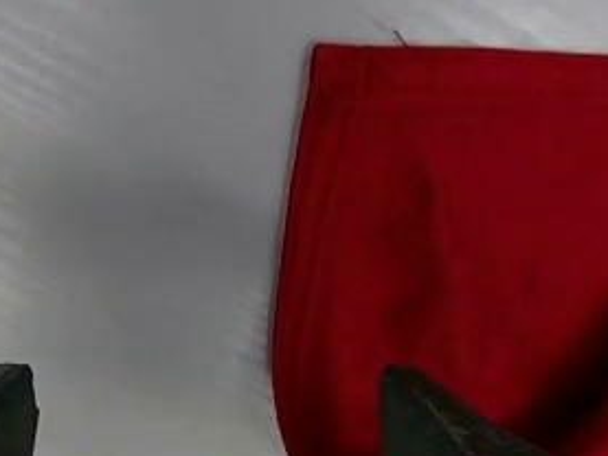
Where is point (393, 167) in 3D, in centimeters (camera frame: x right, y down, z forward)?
(1.7, -1.2, 17.2)

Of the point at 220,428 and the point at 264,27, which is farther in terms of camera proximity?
the point at 220,428

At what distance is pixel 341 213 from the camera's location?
0.570ft

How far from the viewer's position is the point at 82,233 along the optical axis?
6.72 inches

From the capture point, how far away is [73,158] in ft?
0.545

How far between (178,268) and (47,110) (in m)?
0.041

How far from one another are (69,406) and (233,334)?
40 millimetres

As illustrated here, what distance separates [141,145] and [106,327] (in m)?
0.040

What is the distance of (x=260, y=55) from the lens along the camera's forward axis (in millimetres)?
164

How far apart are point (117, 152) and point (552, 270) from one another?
0.092 m

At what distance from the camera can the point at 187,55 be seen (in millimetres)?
162

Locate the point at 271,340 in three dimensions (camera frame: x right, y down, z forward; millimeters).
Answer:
(-7, 24, 182)

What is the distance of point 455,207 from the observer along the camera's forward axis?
176 millimetres

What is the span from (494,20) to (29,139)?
9.1 centimetres

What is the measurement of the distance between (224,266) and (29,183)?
0.139 feet

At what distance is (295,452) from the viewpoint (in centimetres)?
18.8

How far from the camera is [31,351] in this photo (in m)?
0.178

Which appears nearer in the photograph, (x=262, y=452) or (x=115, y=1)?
(x=115, y=1)

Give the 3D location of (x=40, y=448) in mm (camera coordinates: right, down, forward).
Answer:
(-59, 49, 185)

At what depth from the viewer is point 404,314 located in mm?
182
